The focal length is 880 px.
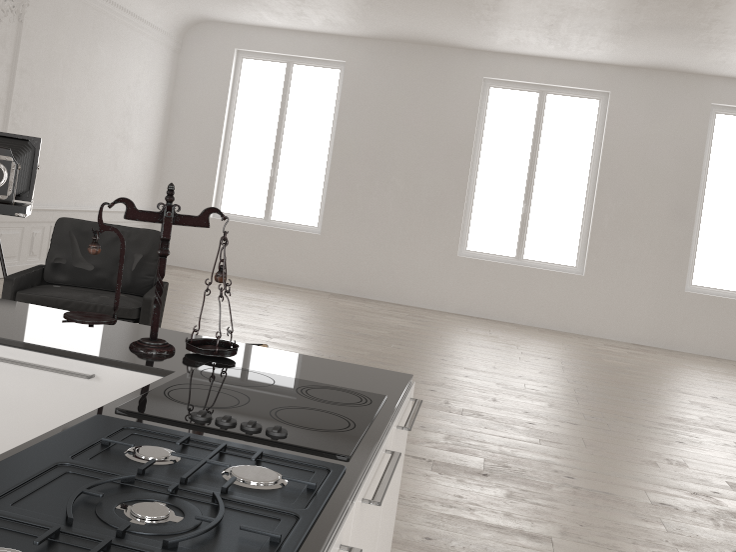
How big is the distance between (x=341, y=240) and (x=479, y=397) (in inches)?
248

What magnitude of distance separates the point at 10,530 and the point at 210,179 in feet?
40.9

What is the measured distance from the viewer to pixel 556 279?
41.9 ft

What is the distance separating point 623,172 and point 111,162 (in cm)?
710

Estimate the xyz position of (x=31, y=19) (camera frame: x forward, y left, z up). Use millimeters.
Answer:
(9087, 3614, 2740)

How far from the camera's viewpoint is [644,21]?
9.71 metres

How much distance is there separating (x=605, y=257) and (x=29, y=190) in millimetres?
8491

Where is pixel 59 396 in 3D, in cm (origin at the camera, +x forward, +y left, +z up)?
(237, 83, -32)

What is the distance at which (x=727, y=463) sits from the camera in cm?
630

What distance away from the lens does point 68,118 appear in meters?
10.3

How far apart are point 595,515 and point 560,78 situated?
9.00 m

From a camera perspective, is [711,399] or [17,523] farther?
[711,399]

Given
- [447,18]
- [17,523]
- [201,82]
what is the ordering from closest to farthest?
[17,523] → [447,18] → [201,82]

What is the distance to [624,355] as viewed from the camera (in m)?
11.2

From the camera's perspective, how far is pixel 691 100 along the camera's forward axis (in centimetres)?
1235

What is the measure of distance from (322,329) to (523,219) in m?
4.64

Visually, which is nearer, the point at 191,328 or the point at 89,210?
the point at 191,328

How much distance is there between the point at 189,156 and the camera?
1342 cm

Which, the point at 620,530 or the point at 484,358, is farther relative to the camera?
the point at 484,358

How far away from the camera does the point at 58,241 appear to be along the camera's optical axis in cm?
636

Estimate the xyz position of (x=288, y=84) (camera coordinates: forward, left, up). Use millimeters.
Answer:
(13260, 1219, 2921)

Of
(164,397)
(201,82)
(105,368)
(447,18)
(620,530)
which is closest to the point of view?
(164,397)

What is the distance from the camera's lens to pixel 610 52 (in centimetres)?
1160
